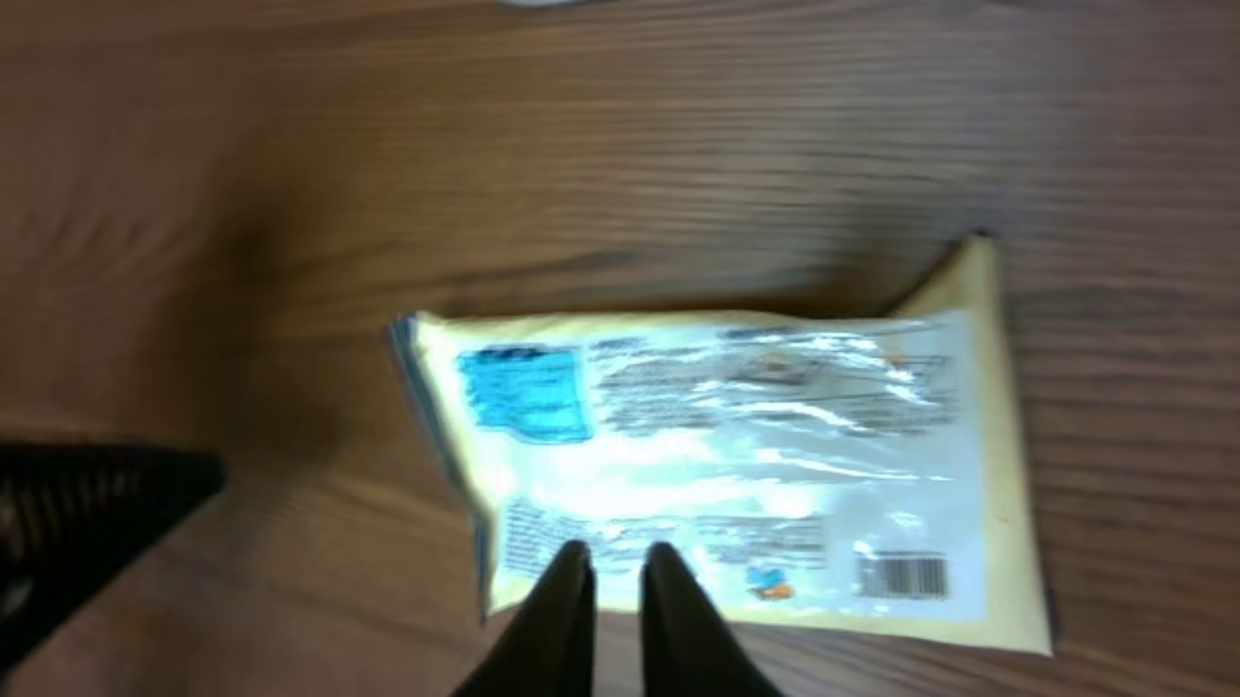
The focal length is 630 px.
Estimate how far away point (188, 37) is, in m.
0.294
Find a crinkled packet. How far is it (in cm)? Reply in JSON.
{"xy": [789, 444], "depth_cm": 19.2}
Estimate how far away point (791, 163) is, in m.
0.213
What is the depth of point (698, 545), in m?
0.212
